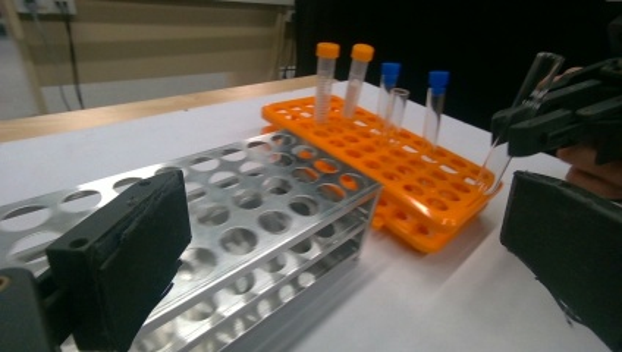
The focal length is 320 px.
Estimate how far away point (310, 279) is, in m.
0.209
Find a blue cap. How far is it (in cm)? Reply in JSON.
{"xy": [439, 77], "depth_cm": 28.7}
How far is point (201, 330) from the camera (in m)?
0.148
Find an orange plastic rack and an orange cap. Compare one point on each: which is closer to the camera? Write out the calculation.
Orange plastic rack: at (433, 197), depth ~ 26.3 cm
Orange cap: at (327, 50), depth ~ 31.0 cm
Comparison: 26.3 < 31.0
Answer: orange plastic rack
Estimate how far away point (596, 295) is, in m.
0.067
